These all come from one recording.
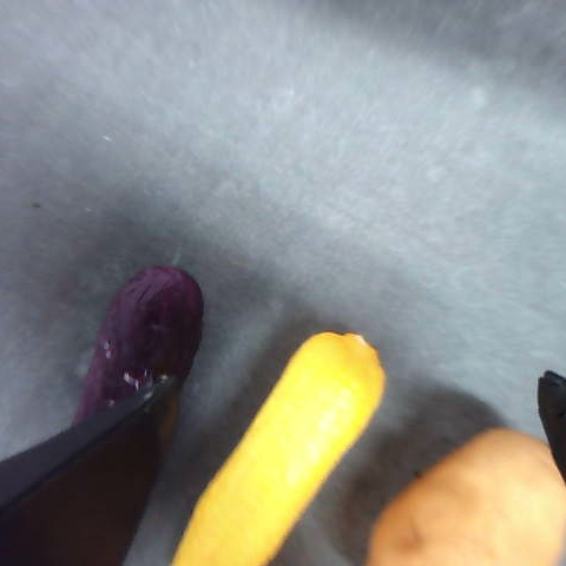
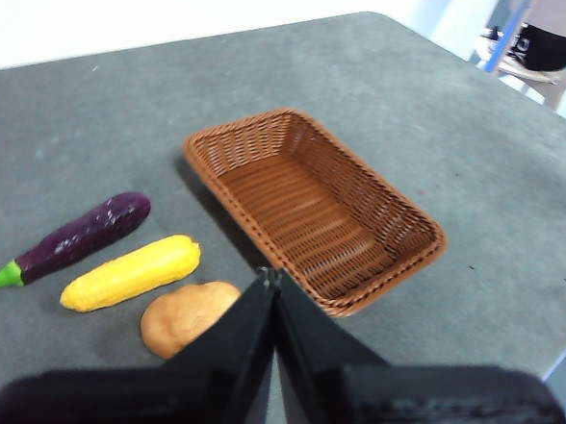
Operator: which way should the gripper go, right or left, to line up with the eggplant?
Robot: Left
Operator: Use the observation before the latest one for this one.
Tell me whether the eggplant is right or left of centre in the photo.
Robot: Left
